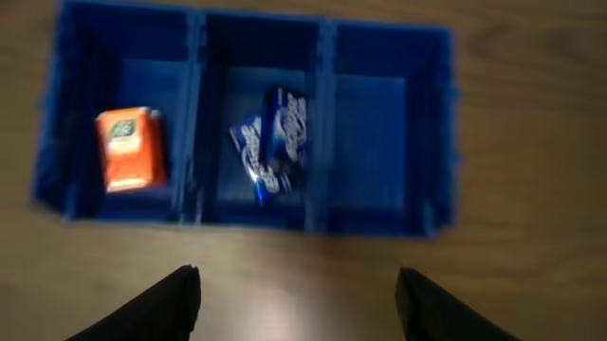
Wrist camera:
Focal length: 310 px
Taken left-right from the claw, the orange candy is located 14 centimetres left.
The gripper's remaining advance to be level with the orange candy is 16 centimetres.
